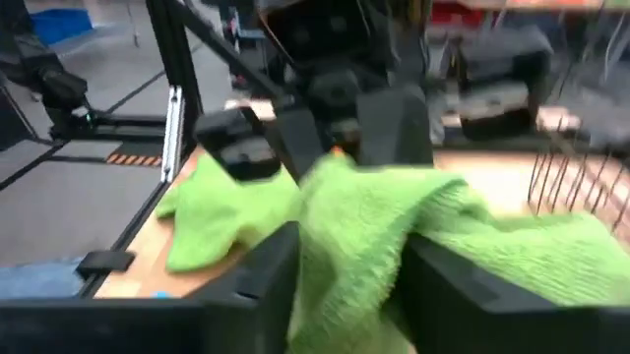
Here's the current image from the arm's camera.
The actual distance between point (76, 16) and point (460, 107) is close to 4305 mm.
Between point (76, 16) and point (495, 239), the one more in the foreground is point (495, 239).
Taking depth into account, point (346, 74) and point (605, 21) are 3749 mm apart.
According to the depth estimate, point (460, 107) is 163 mm from the camera.
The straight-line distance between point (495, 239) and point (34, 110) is 3493 mm.
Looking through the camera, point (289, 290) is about 84 mm away.
